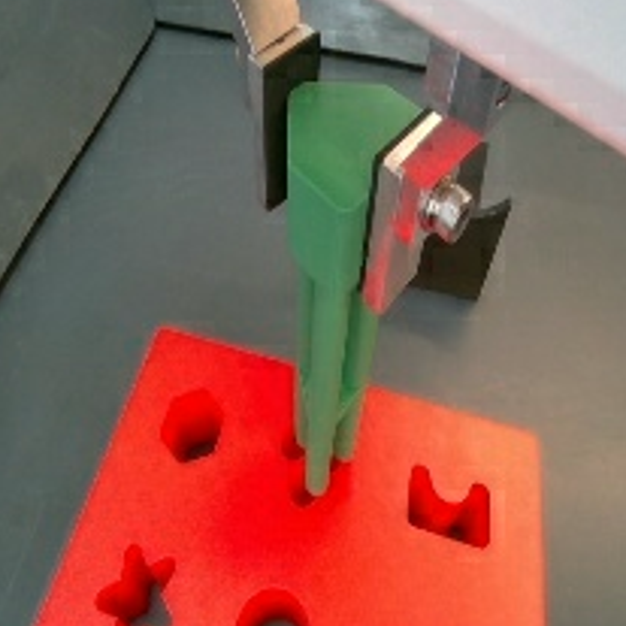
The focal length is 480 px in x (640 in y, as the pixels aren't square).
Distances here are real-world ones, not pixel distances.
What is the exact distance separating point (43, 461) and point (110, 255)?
0.136m

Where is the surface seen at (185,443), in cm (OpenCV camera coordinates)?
(-7.7, 6.0, 28.6)

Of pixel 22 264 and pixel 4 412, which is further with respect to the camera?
pixel 22 264

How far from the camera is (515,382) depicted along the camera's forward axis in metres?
0.332

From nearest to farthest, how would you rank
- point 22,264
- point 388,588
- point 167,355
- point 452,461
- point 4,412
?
1. point 388,588
2. point 452,461
3. point 167,355
4. point 4,412
5. point 22,264

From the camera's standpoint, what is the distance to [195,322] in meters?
0.351

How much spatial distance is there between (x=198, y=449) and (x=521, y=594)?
18.7 centimetres

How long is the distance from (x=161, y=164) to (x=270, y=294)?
0.157m

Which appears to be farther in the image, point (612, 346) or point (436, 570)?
point (612, 346)

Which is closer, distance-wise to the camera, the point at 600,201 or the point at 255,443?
the point at 255,443

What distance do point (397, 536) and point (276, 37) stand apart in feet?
0.602

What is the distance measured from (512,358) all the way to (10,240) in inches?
15.48

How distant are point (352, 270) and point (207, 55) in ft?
1.528

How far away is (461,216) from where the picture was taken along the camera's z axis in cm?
10.1

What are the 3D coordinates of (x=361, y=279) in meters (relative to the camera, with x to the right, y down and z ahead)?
(0.013, -0.006, 0.125)

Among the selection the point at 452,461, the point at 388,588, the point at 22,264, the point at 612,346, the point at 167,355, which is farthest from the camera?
the point at 22,264

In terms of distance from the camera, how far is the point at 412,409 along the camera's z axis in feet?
0.877

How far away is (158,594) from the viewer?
0.254 metres

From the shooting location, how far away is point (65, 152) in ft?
1.394

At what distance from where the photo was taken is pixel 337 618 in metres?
0.216

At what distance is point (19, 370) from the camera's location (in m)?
0.329

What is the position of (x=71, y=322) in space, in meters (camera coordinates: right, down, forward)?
(-0.182, 0.005, 0.350)

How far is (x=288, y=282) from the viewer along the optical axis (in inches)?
14.59
